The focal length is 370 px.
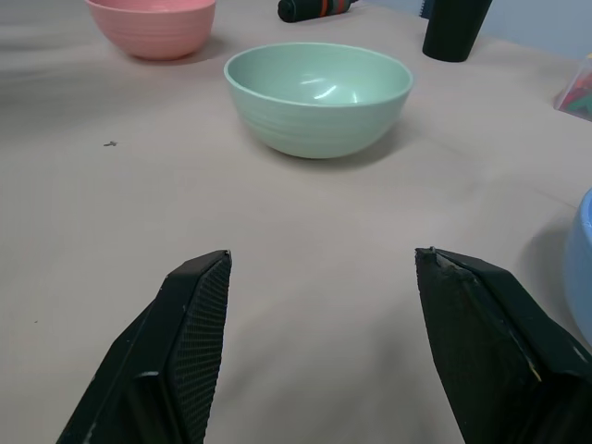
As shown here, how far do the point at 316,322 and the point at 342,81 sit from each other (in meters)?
0.217

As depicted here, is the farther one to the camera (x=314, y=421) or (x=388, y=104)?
(x=388, y=104)

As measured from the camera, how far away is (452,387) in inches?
3.03

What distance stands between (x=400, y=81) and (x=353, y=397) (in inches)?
8.71

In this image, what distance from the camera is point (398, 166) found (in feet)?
0.905

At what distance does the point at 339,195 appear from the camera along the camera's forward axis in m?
0.243

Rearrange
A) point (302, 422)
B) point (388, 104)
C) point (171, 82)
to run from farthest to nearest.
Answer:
point (171, 82)
point (388, 104)
point (302, 422)

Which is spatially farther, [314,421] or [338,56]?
[338,56]

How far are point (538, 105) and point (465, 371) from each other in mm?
426

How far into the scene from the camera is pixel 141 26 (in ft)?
1.120

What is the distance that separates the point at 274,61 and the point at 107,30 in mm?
191

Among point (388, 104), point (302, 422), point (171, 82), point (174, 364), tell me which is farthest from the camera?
point (171, 82)

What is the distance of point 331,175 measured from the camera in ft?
0.852

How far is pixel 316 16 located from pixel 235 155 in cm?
42.5

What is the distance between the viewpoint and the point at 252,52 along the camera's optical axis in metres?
0.272

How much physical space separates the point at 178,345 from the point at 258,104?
179mm

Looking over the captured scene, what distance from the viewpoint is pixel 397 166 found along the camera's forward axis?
27.6cm

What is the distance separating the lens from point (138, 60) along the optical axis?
0.397m

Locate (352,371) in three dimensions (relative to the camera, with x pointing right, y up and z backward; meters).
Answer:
(0.024, -0.058, -0.141)

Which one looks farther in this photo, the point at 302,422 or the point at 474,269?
the point at 302,422

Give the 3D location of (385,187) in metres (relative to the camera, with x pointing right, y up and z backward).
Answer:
(0.066, 0.024, -0.255)

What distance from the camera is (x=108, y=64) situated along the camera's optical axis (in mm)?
385

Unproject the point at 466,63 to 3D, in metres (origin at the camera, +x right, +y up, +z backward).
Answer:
(0.232, 0.210, -0.479)
